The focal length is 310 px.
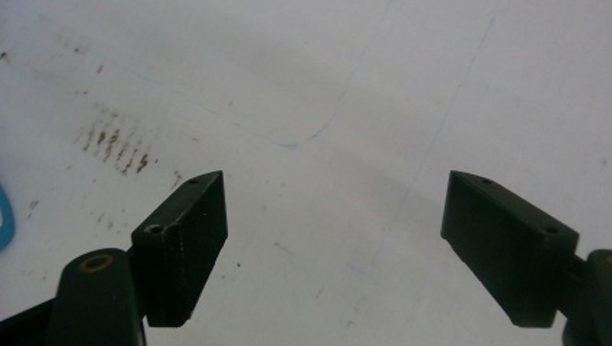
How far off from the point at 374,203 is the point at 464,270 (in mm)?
70

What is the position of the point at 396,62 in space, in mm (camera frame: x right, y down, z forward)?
(66, -80, 227)

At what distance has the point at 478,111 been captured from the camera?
21.3cm

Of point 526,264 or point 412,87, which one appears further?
point 412,87

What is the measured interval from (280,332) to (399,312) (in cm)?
8.0

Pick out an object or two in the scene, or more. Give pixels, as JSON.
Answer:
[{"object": "blue bottle", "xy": [5, 216]}]

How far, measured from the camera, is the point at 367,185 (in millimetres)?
218

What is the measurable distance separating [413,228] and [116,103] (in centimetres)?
25.3

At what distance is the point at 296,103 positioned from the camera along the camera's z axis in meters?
0.235

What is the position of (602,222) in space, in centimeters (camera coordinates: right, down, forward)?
(18.3, 3.1, 19.3)

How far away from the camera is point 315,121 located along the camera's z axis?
231 mm

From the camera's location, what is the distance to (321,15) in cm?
24.1

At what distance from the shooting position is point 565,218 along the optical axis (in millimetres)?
196

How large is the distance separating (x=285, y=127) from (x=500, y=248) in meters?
0.176

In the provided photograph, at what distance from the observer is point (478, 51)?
0.219 metres

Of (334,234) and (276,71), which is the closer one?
(334,234)

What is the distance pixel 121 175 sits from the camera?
24.9 centimetres
